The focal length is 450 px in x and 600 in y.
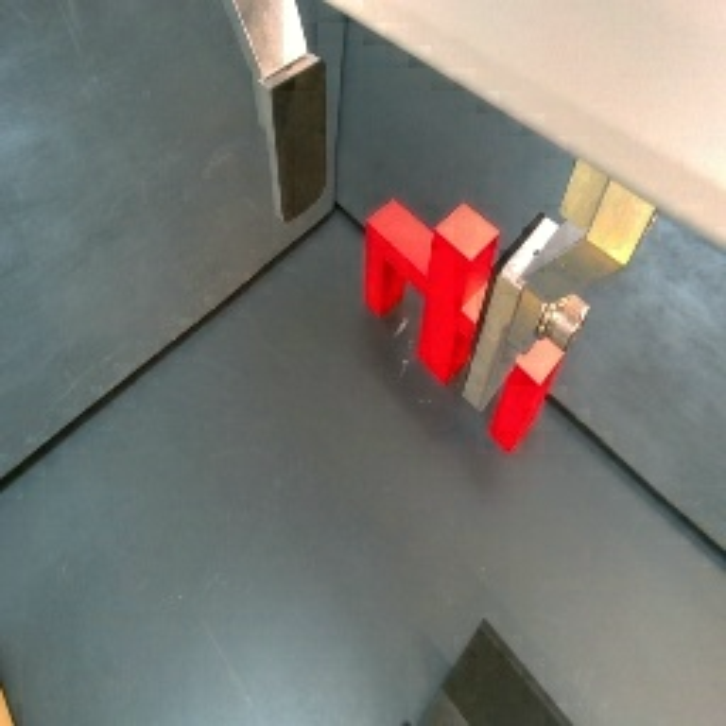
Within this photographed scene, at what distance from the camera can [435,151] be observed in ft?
1.274

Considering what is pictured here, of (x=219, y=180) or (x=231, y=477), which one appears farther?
(x=219, y=180)

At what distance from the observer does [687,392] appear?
29.4cm

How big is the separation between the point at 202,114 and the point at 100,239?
4.45 inches

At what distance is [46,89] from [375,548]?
331 millimetres

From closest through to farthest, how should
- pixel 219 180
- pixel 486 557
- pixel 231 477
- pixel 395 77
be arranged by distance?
pixel 486 557, pixel 231 477, pixel 219 180, pixel 395 77

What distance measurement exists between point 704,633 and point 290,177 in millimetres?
315

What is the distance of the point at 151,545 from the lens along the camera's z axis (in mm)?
290

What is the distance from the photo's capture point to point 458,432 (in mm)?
332

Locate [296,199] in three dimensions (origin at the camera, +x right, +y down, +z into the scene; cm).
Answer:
(-1.8, -3.8, 13.5)

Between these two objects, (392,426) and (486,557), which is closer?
(486,557)

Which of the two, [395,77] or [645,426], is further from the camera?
[395,77]

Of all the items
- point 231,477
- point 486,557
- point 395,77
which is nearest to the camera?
point 486,557

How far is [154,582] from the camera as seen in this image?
0.280 meters

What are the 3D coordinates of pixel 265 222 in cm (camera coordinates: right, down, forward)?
(-8.1, -9.7, 40.1)

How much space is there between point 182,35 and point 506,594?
395 mm

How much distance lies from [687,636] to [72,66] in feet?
1.634

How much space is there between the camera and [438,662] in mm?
261

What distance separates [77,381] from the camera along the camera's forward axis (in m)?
0.328

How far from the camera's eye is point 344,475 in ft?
1.035

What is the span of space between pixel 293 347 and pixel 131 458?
5.34 inches

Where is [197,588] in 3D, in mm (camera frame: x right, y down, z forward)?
(-99, 105, 278)

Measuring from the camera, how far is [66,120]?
0.316 metres
